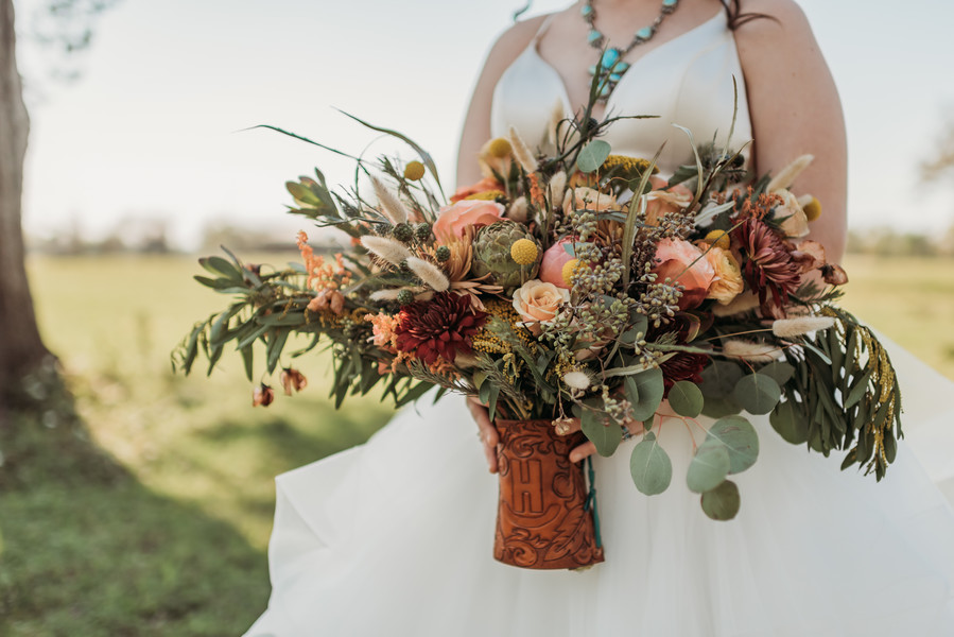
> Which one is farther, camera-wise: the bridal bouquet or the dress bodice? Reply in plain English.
Between the dress bodice and the bridal bouquet, the one that lies farther from the camera is the dress bodice.
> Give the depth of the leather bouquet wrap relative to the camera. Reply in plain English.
The leather bouquet wrap sits 0.844 meters from the camera.
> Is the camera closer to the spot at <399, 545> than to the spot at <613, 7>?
Yes
